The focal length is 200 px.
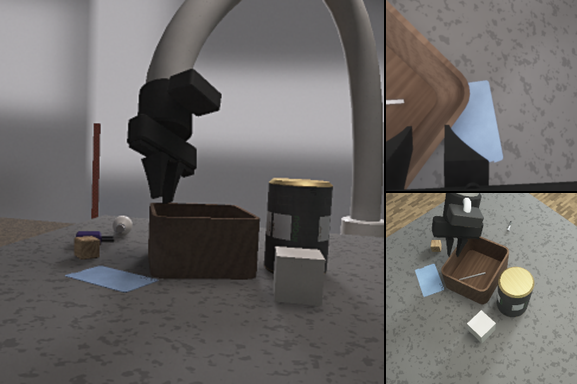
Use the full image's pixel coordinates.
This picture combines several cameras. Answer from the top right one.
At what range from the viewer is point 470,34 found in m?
0.225

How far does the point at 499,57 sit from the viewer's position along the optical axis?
24.3cm

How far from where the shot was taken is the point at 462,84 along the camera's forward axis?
5.55 inches

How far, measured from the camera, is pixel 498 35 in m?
0.245

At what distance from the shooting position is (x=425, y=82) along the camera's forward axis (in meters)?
0.192

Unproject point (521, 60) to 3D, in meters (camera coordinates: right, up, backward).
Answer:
(0.049, 0.045, -0.259)

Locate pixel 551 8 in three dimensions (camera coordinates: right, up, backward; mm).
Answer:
(103, 128, -298)

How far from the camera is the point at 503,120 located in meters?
0.238

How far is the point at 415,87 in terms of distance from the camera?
0.186 metres

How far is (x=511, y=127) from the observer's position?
0.793 feet

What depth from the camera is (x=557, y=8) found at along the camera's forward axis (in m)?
0.304
